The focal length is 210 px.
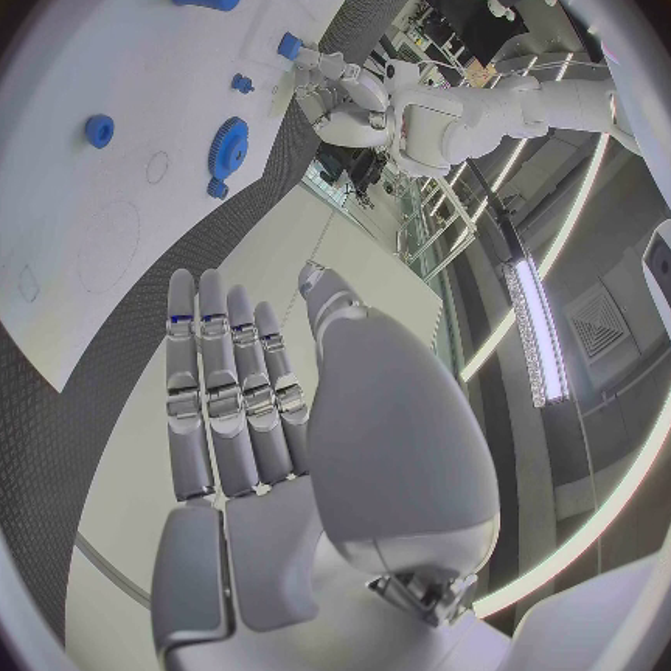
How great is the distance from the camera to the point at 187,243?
0.230 meters

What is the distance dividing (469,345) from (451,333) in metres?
0.230

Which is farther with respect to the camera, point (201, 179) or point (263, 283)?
point (263, 283)

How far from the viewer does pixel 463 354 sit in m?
1.966

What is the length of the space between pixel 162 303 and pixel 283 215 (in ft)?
2.884

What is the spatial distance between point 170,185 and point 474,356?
7.071ft

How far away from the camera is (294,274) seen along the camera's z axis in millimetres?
997

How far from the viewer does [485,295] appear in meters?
1.957

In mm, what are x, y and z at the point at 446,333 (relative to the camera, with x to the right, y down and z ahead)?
(1234, -29, 2144)

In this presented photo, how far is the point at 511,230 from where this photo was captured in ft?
1.685

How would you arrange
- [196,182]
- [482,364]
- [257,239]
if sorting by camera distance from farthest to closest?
[482,364], [257,239], [196,182]

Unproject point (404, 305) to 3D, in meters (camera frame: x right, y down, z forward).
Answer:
(0.411, -0.146, 1.208)

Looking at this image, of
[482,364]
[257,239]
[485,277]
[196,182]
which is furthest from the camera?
[485,277]

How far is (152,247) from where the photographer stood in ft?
0.533

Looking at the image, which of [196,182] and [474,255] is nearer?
[196,182]

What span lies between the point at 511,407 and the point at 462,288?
1286mm

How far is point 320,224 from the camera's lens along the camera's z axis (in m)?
1.056

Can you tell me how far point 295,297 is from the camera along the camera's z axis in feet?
3.207

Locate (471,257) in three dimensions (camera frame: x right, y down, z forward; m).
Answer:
(1.708, -0.807, 2.259)

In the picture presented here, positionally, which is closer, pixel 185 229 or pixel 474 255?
pixel 185 229

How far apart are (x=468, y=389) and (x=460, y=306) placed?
31.21 inches

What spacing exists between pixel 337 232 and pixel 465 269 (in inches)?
79.17

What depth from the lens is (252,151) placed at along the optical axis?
25.8 cm
